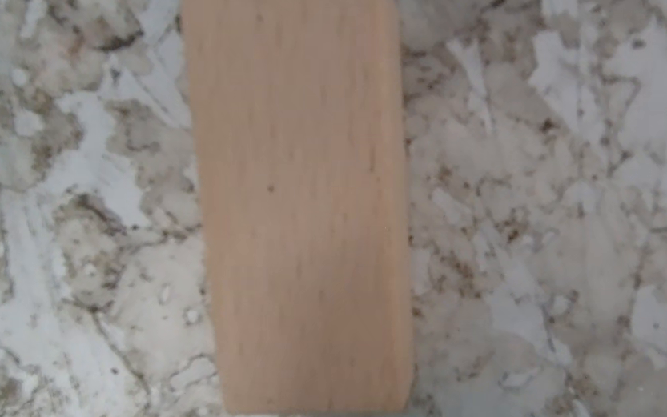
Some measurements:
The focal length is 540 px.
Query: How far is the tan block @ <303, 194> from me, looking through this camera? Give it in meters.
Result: 0.081 m or so.
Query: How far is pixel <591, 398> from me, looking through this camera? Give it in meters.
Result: 0.084 m or so.
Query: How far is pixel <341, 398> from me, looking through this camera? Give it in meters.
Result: 0.082 m or so.
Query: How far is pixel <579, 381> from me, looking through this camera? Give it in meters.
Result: 0.085 m or so.
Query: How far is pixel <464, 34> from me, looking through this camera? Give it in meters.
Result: 0.086 m or so.
